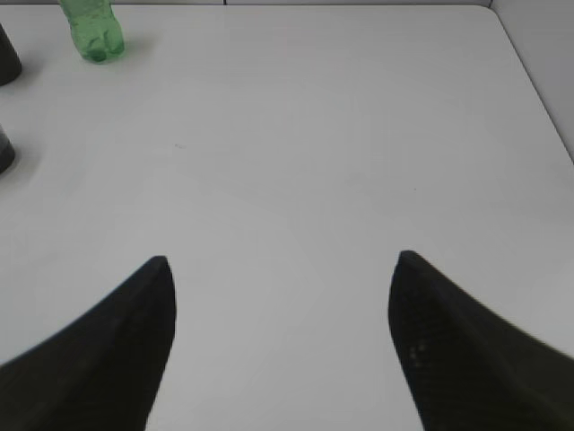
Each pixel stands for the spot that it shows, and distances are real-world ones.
> Checking: how far is the point at <500, 364> from the point at <381, 190>?
Approximately 36.4 centimeters.
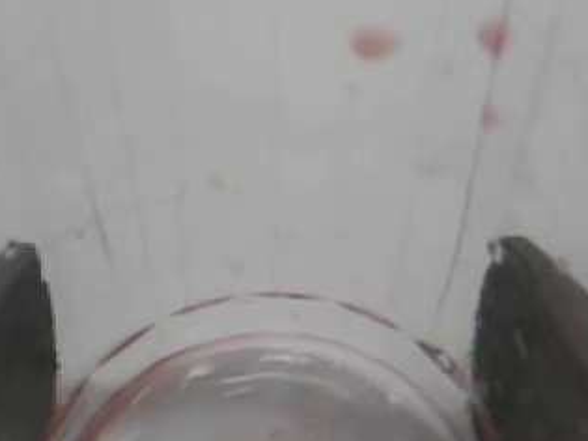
> Checking: how far is the point at <559, 393> from the point at <36, 290>?
Approximately 6.1 centimeters.
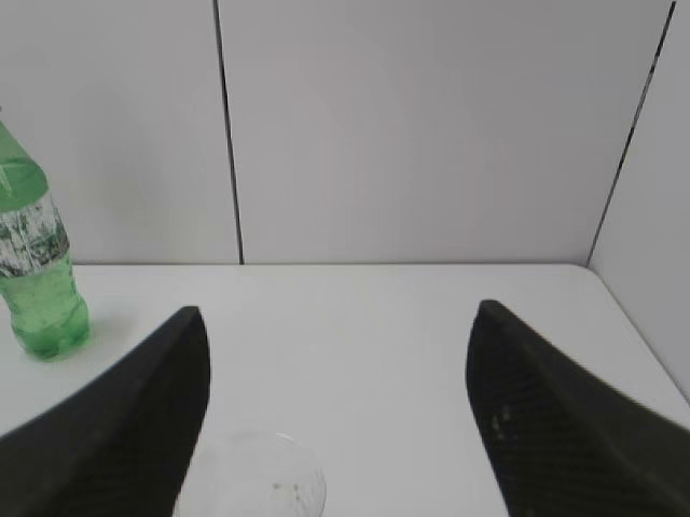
> Checking: how far is the point at <280, 395> from the point at <312, 273>?
Approximately 16.4 centimeters.
